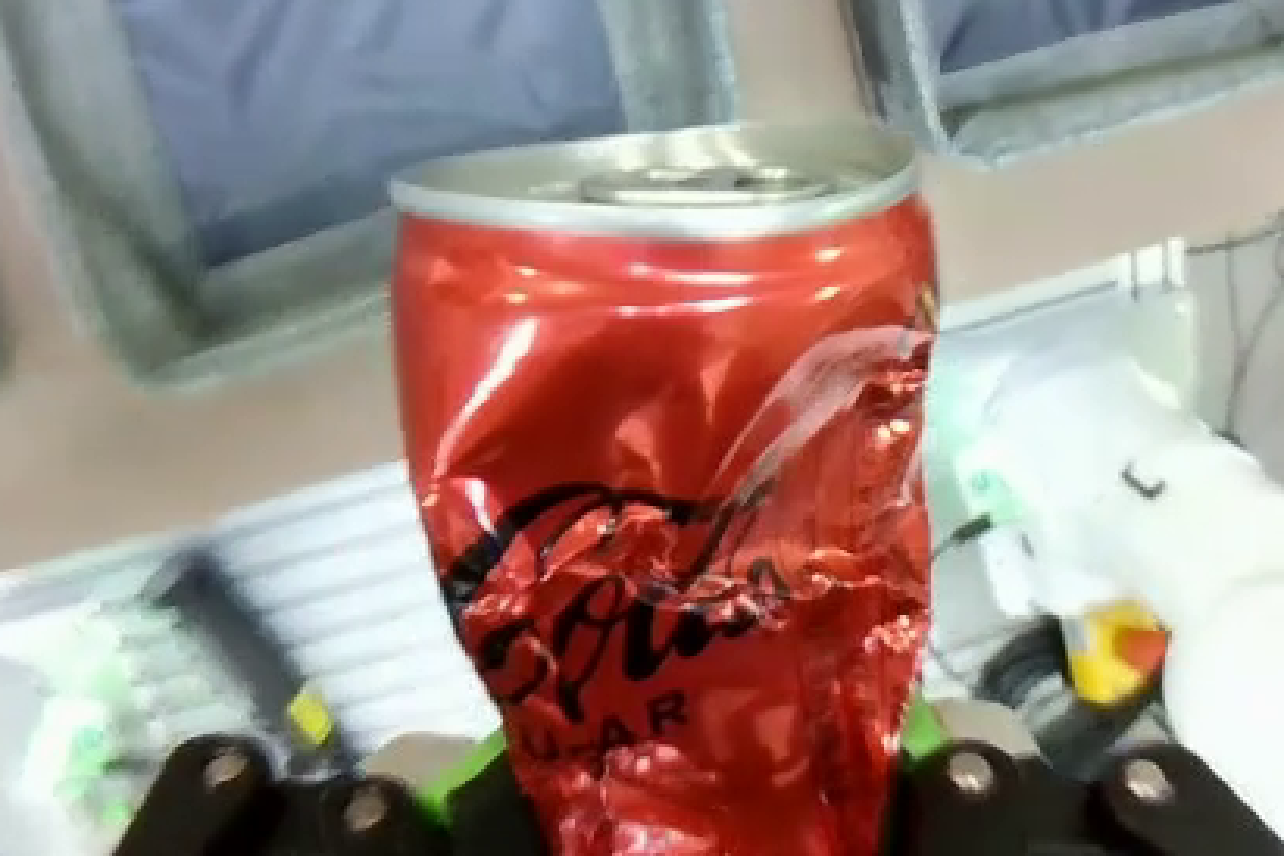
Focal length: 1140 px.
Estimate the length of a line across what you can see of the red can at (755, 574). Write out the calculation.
True size ≈ 4.8 cm
Opposite edges: (446, 584), (927, 569)
Apparent size = sqrt((927 - 446)^2 + (584 - 569)^2) = 481 px
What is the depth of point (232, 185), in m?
0.490
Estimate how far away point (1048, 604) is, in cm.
81.3
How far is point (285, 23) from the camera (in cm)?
47.4
